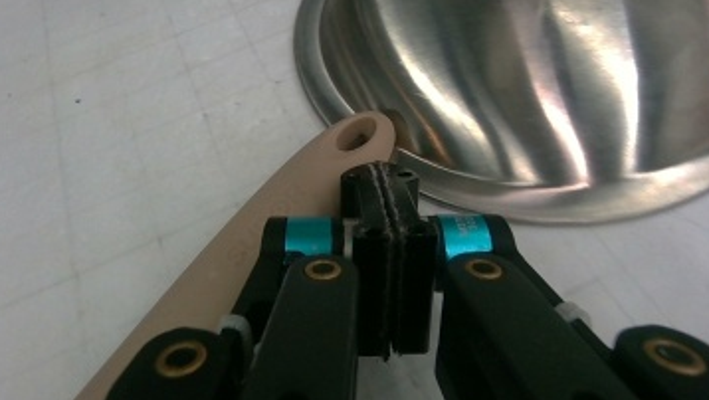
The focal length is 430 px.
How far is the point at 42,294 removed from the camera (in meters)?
0.11

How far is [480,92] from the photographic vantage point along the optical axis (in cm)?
12.3

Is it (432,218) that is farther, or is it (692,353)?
(432,218)

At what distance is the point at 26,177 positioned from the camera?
0.13 meters

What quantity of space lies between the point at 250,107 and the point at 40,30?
0.10 meters

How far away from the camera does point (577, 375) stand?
47 millimetres

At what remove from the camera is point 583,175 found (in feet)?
0.36

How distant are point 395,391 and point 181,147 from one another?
92 mm

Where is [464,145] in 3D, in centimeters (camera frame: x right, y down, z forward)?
(2.9, -1.5, 11.6)

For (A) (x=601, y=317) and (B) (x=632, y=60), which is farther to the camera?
(B) (x=632, y=60)

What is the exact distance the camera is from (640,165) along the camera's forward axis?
0.11m

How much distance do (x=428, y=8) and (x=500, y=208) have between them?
2.91 inches

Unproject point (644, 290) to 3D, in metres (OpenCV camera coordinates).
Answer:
(0.065, 0.020, 0.101)

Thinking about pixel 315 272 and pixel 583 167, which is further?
pixel 583 167

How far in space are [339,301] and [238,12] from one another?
13.7 cm

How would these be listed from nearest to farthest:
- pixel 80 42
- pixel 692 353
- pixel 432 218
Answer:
pixel 692 353
pixel 432 218
pixel 80 42

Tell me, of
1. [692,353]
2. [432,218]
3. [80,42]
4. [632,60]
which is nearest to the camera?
[692,353]

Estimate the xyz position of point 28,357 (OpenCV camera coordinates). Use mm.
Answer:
(-81, 39, 104)

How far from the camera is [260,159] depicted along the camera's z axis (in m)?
0.13

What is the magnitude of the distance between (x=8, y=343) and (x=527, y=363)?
0.403ft

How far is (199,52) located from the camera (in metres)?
0.15

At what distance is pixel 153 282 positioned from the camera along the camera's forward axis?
11.0cm
